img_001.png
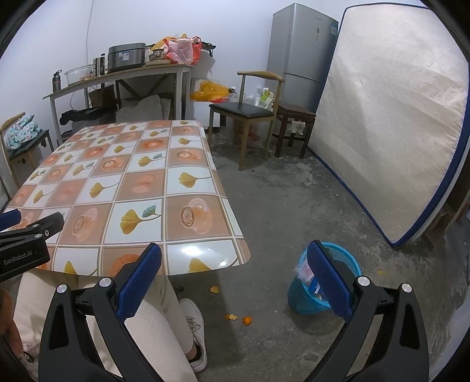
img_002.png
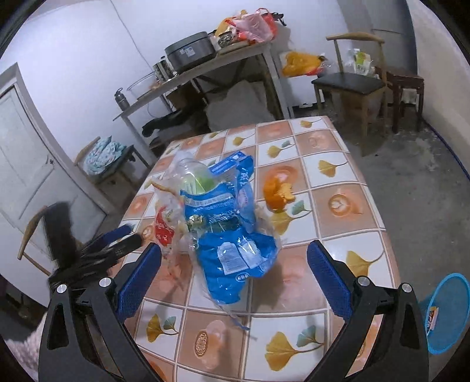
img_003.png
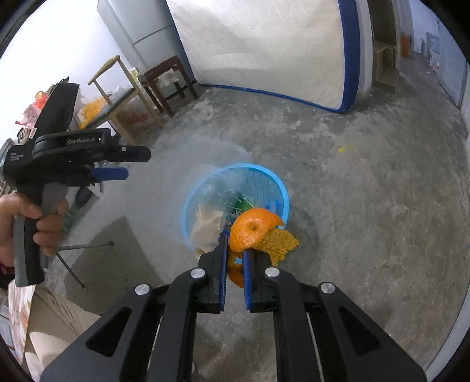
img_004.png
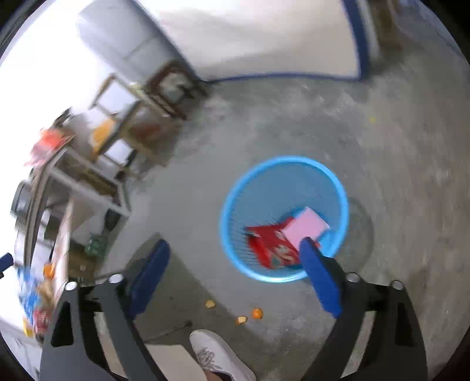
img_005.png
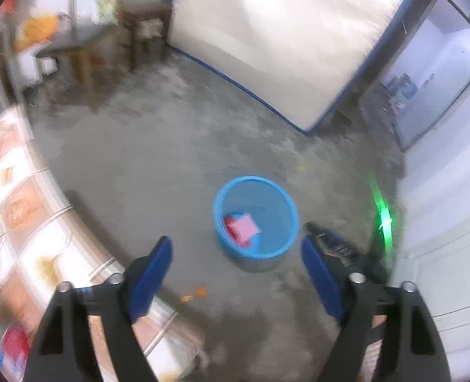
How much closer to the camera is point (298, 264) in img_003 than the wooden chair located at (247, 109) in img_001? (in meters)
0.76 meters
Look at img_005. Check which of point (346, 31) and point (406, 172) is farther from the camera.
point (406, 172)
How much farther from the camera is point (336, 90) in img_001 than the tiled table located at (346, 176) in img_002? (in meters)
1.03 meters
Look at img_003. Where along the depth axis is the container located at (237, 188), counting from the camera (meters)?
0.49 meters
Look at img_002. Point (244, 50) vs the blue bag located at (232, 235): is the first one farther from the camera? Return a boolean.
true
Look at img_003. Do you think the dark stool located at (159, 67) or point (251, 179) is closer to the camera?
point (251, 179)
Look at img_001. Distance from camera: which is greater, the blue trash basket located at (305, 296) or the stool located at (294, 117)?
the stool
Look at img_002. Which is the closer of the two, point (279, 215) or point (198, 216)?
point (198, 216)
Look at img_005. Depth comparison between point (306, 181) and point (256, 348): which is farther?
point (306, 181)
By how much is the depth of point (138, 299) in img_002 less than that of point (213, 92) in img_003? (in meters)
1.25 meters
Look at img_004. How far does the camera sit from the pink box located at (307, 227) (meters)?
0.44 meters
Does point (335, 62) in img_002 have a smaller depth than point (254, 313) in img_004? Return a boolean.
false
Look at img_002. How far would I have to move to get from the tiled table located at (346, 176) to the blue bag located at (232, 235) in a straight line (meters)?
0.24 meters
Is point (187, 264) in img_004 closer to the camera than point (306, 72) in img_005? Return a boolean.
true
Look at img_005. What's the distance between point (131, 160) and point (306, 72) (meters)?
1.00 meters
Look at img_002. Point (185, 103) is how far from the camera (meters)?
1.66 meters
